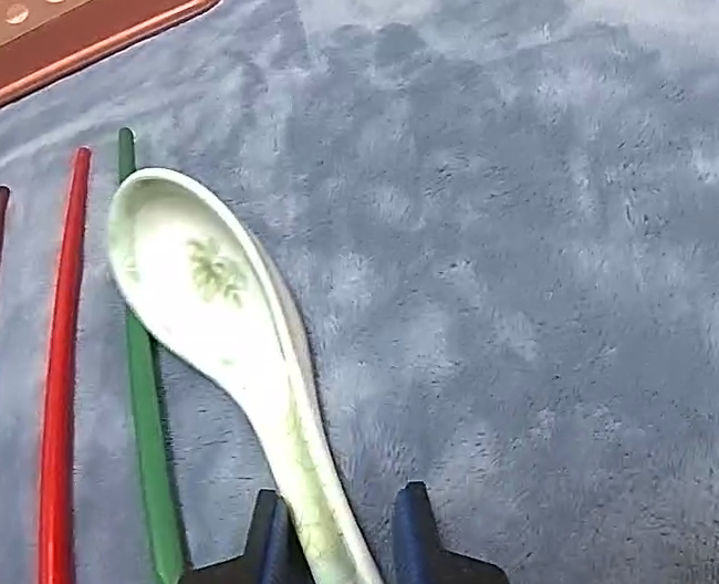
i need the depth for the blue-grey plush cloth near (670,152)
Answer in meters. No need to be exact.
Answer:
0.15
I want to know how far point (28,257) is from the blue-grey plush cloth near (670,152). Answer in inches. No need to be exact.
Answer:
7
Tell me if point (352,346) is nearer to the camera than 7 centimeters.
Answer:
nope
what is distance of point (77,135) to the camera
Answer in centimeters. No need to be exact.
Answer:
22
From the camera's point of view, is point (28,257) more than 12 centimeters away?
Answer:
yep
